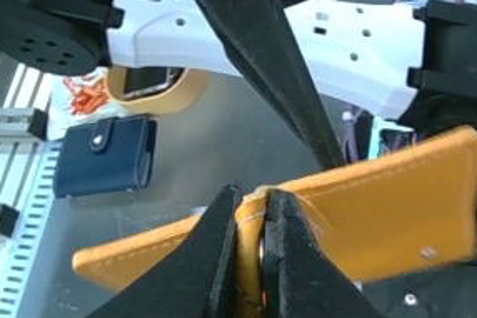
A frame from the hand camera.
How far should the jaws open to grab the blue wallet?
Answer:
7.4 centimetres
